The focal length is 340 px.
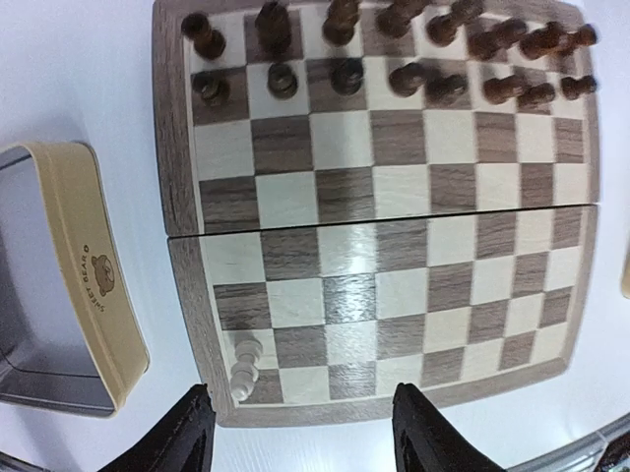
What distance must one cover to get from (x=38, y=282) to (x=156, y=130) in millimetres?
170

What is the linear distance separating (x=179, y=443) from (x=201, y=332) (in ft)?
0.44

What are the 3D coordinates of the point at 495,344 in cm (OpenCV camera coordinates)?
(13.0, 7.9, 19.6)

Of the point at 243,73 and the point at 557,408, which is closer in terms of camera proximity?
the point at 243,73

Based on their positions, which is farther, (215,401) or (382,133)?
(215,401)

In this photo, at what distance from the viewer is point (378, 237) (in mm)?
179

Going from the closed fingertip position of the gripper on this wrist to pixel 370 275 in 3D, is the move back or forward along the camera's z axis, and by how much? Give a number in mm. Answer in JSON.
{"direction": "forward", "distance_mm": 90}

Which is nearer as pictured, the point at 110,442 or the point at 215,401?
the point at 215,401

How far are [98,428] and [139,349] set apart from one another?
5.43 inches

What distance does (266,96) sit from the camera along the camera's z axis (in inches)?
6.42

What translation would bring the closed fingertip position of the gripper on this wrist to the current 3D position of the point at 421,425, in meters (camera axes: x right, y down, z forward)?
(0.028, -0.006, -0.025)

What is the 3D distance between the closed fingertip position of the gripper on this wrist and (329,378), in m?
0.12

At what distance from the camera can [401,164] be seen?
170mm

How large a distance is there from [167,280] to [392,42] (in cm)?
20.0

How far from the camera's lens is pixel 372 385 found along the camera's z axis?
20.1 cm

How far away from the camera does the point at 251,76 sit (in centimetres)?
16.0

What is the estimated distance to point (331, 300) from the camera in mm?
186

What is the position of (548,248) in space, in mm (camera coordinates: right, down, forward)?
(160, 12, 182)

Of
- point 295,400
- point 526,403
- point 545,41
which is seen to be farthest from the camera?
point 526,403

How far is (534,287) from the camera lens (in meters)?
0.19

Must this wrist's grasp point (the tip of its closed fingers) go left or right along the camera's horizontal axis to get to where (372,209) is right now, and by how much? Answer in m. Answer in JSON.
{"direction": "right", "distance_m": 0.036}

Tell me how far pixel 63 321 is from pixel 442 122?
304mm

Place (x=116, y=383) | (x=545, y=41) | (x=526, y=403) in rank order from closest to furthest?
(x=545, y=41) → (x=116, y=383) → (x=526, y=403)

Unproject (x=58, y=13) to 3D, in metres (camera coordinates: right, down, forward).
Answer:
(-0.186, -0.163, 0.167)

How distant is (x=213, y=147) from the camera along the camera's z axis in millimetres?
168

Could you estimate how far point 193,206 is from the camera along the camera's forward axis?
0.572 ft

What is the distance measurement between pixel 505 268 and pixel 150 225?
22.8cm
